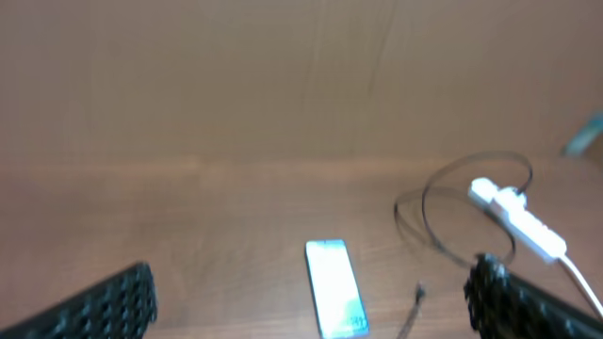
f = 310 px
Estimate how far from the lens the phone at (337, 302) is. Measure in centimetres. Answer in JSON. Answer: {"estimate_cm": 47.6}
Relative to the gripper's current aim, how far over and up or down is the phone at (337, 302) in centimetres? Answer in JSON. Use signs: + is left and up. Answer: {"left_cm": -5.5, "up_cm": -32.3}
